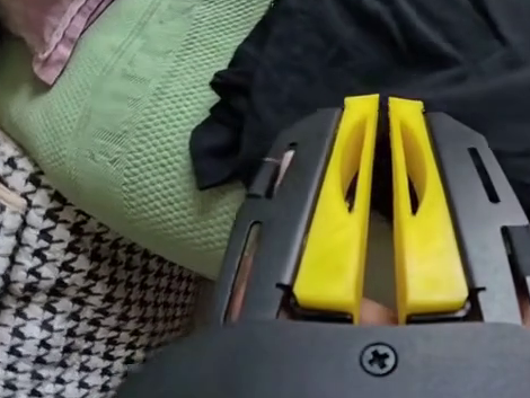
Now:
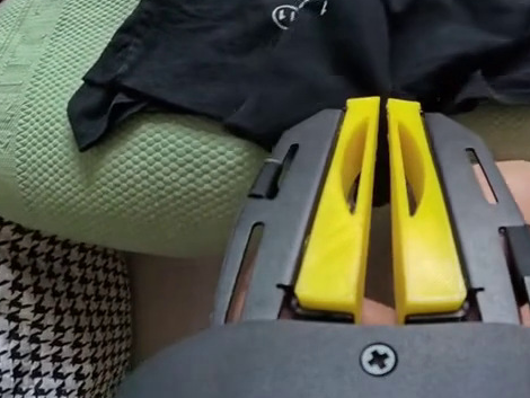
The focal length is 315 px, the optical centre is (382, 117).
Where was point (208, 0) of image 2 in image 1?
[358, 57]
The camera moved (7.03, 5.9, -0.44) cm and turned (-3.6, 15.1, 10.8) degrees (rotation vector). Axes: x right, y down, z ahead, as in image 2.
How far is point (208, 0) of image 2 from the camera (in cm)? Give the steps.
In image 1: (358, 57)
Lens distortion: too large to triangulate
Depth by eye ≈ 29.5 cm
